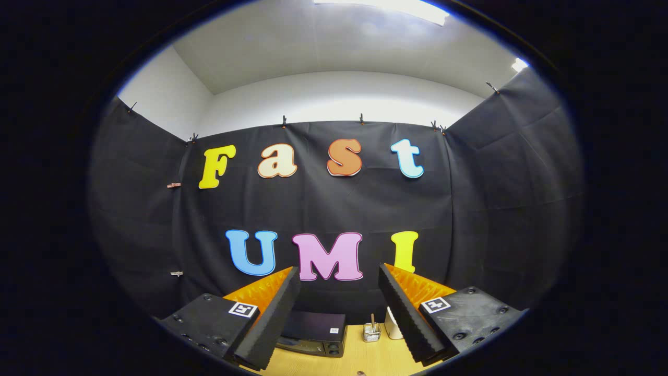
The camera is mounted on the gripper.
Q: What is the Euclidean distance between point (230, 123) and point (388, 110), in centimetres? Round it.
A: 140 centimetres
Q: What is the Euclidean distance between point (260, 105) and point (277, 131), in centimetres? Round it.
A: 66 centimetres
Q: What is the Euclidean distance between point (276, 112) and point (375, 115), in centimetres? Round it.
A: 82 centimetres
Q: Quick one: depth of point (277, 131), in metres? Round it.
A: 0.94 metres
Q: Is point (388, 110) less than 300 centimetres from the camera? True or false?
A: True
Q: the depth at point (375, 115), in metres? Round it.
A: 1.18 metres
